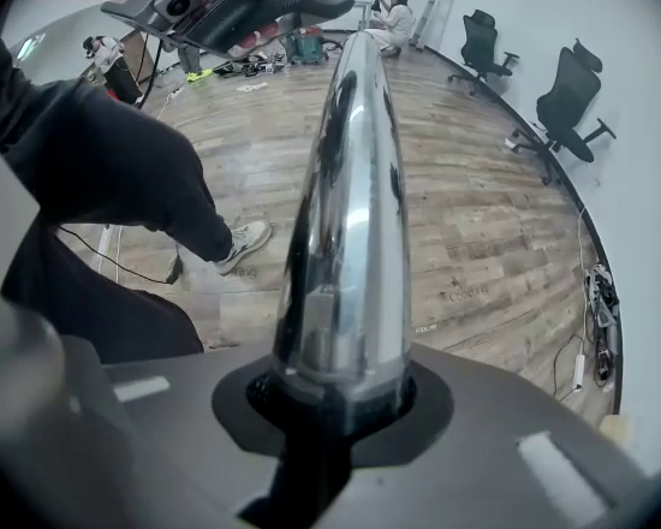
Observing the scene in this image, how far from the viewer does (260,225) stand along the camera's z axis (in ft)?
2.203

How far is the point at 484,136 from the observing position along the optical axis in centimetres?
95.5

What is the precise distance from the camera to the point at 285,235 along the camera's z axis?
0.722 meters

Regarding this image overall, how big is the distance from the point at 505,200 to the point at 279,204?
1.268m

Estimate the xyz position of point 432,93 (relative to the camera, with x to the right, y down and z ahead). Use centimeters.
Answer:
(96.2, -160.6, 113.9)

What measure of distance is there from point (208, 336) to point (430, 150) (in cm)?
144.1

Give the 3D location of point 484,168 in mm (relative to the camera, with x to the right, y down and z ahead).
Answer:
(988, -588, 843)

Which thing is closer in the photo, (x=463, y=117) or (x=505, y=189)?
(x=505, y=189)

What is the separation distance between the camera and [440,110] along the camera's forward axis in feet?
3.398

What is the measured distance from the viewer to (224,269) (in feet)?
2.178

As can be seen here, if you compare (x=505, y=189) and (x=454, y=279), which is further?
(x=505, y=189)

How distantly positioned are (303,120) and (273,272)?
980 mm

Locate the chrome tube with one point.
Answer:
[346, 219]

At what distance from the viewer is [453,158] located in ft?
2.813

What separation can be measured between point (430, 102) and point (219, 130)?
1.703m

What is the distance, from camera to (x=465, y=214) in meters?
0.742

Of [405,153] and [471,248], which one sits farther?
[405,153]

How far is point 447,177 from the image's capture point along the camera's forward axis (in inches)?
31.84

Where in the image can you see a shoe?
(238, 244)
